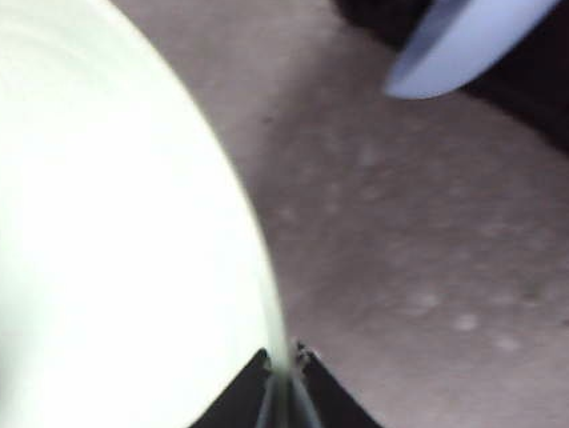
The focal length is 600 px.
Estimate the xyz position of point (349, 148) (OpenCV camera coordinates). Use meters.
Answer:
(0.041, -0.041, 0.379)

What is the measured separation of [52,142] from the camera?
5.91 inches

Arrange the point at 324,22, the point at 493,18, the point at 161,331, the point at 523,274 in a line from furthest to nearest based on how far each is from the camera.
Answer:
the point at 324,22, the point at 523,274, the point at 493,18, the point at 161,331

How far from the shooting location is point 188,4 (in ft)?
1.381

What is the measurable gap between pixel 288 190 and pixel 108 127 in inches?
9.87

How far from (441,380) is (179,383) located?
0.240m

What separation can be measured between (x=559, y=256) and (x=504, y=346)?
5.9 cm

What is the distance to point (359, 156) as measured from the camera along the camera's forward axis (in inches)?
14.83

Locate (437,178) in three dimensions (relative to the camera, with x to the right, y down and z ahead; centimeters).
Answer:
(9.2, -2.2, 36.2)

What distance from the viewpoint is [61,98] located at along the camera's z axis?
14.4 centimetres

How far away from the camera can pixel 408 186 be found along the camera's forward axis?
14.44 inches

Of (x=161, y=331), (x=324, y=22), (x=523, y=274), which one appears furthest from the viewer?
(x=324, y=22)

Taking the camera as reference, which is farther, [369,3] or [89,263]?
[369,3]

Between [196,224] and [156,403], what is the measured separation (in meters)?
0.051

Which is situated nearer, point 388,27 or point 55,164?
point 55,164

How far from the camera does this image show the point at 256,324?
0.136 meters

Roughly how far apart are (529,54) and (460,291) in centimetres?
14.0

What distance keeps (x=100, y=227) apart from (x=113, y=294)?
18 mm

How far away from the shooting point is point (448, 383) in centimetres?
35.1

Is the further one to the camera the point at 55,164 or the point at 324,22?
the point at 324,22

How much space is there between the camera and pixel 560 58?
13.40 inches

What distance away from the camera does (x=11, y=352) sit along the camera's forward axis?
17.0 centimetres

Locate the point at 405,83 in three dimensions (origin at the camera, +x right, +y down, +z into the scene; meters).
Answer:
(0.051, -0.055, 0.256)
